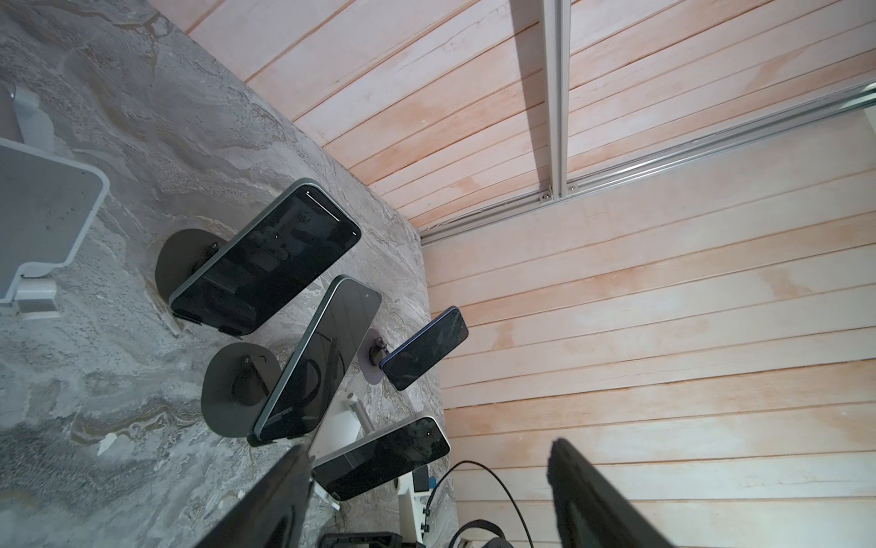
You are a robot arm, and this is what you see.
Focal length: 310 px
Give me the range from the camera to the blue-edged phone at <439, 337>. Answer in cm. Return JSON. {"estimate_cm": 48.7}
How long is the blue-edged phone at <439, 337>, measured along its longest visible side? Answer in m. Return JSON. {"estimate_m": 0.145}
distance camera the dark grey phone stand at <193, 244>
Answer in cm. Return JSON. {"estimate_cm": 28.6}
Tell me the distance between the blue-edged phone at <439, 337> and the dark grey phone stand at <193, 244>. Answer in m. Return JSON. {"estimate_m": 0.331}
